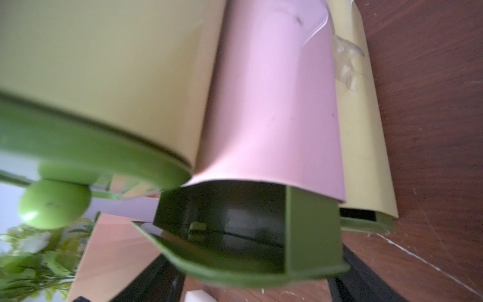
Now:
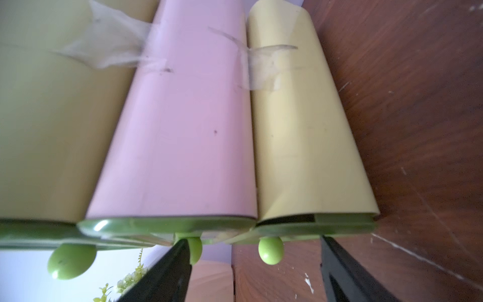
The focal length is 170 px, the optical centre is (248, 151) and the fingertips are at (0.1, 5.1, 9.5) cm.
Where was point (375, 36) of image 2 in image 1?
[421, 79]
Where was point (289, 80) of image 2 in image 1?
[363, 85]
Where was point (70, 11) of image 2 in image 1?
out of view
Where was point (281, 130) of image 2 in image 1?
[358, 131]
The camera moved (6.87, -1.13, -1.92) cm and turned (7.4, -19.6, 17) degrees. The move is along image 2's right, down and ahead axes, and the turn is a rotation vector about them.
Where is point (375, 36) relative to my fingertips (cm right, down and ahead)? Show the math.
Match in image 1: (421, 79)
Lens distortion: small
Without the rotation = (421, 79) rotated by (-7.4, 19.6, -17) degrees = (531, -6)
Disparity in x = 531 - 375 = 156 px
Pixels from centre = 531 - 248 = 283 px
Depth = (focal length * move right - pixels from centre * move ahead) / disparity = (170 * 6.87 - 283 * (-1.92)) / 156 = (1167.9 - (-543.36)) / 156 = 1711.26 / 156 = 11.0 cm
Right of the camera: about 8.3 cm
Down from the camera: about -7.0 cm
From the fingertips = (right, down, depth) - fingertips = (8.3, -7.0, 11.0) - (0.1, 5.1, 9.5) = (8.2, -12.1, 1.5) cm
If I closed now, would that point be between the fingertips? no
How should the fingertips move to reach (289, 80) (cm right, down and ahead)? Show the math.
Match in image 1: (363, 85)
Lens distortion: small
Without the rotation = (363, 85) rotated by (-7.4, 19.6, -17) degrees = (431, 43)
Disparity in x = 431 - 289 = 142 px
Pixels from centre = 431 - 248 = 183 px
Depth = (focal length * move right - pixels from centre * move ahead) / disparity = (170 * 6.87 - 183 * (-1.92)) / 142 = (1167.9 - (-351.36)) / 142 = 1519.26 / 142 = 10.7 cm
Right of the camera: about 2.6 cm
Down from the camera: about -4.2 cm
From the fingertips = (right, down, depth) - fingertips = (2.6, -4.2, 10.7) - (0.1, 5.1, 9.5) = (2.5, -9.3, 1.2) cm
If I closed now, would that point be between the fingertips? no
